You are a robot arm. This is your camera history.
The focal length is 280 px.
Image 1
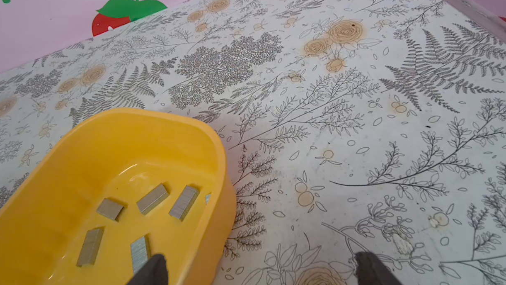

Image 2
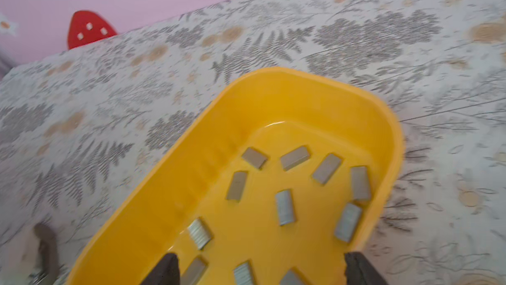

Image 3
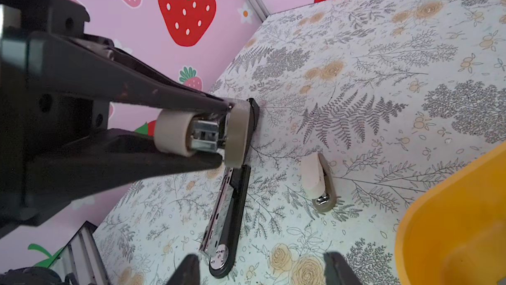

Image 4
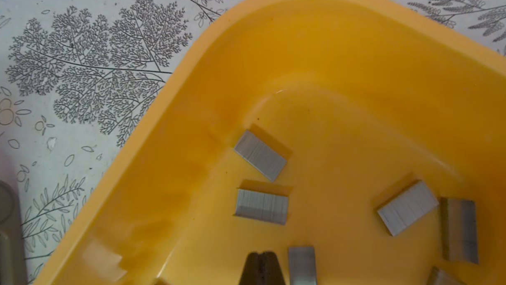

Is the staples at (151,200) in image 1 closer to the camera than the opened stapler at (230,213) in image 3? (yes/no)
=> Yes.
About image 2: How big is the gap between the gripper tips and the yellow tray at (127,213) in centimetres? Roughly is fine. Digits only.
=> 17
